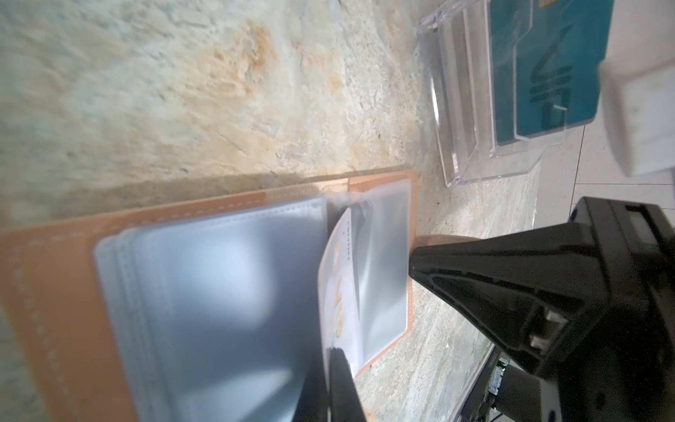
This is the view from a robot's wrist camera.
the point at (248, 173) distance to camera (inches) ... 3.1
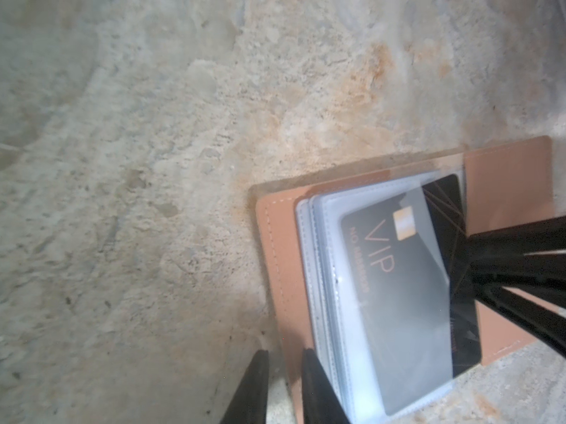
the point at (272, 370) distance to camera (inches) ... 3.6
